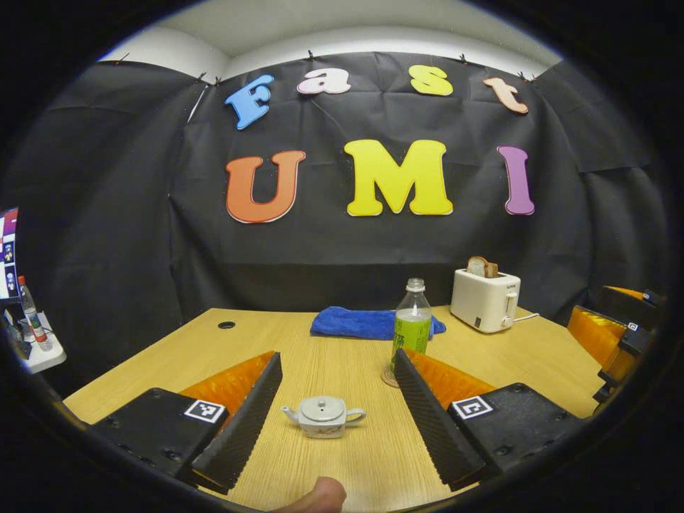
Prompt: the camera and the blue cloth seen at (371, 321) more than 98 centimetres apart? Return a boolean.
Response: false

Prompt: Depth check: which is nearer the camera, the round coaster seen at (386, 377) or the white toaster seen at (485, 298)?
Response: the round coaster

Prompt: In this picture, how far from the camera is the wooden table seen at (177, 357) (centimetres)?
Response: 35.8 centimetres

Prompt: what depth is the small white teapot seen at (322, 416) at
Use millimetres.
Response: 182 millimetres

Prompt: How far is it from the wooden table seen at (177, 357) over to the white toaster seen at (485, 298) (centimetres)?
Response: 72.7 centimetres

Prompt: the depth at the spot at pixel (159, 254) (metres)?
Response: 0.662 metres

